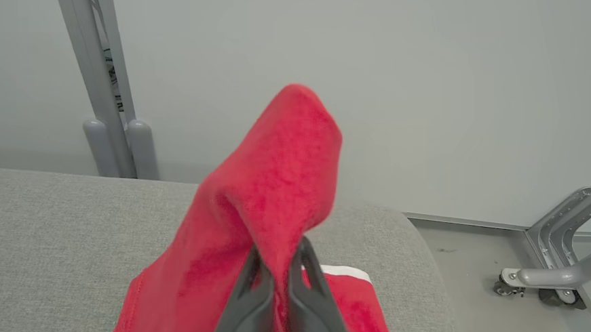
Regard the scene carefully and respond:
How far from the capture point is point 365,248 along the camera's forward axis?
351mm

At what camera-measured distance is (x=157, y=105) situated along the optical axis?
58.2 cm

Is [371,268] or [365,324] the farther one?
[371,268]

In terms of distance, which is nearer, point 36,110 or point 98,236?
point 98,236

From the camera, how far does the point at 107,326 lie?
0.231m

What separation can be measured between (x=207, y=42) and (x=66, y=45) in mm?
208

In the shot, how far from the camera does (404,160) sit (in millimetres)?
684

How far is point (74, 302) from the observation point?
237mm

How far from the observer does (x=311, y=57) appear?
0.536 m

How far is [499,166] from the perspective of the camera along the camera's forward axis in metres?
0.705

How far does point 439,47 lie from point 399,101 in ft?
0.319

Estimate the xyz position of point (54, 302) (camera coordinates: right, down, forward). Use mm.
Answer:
(-187, 104, 234)

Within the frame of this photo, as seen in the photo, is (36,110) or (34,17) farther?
(36,110)

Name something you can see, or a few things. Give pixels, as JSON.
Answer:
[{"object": "garment", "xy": [277, 169]}]

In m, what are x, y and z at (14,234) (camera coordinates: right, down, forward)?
(-0.246, 0.059, 0.270)

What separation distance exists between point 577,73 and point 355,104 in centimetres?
35.2

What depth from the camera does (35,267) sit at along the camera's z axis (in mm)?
251

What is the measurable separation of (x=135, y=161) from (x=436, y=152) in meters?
0.587
